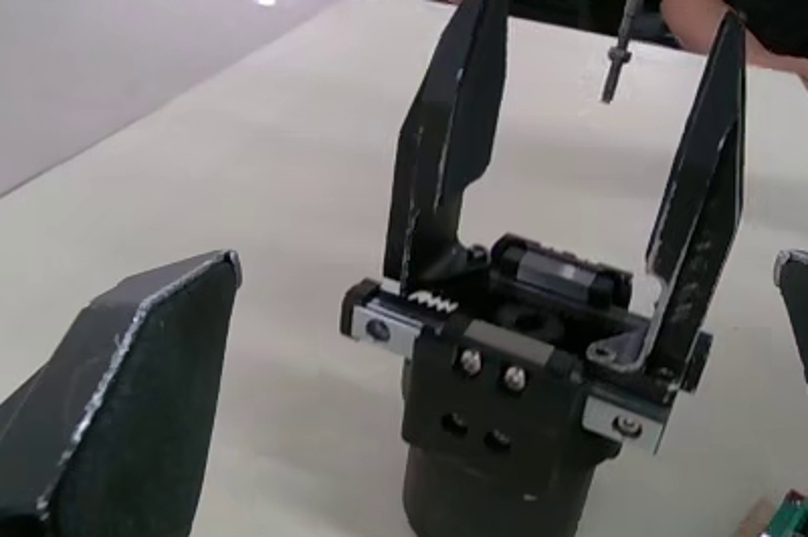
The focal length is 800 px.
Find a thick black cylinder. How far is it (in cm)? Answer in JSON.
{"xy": [485, 527], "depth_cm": 18.6}
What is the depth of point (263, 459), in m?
0.215
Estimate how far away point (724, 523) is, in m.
0.220
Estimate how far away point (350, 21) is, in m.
0.642
